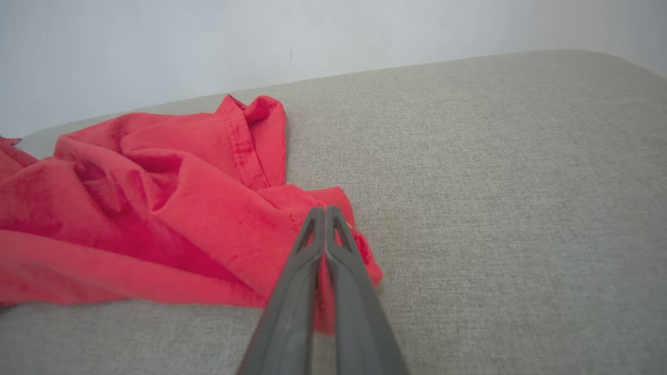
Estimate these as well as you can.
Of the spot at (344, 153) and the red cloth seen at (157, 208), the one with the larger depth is the spot at (344, 153).
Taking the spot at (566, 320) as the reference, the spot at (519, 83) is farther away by 137 mm.
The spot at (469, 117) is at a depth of 204 mm.
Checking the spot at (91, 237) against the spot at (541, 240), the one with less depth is the spot at (541, 240).
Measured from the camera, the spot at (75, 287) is 143 mm away.
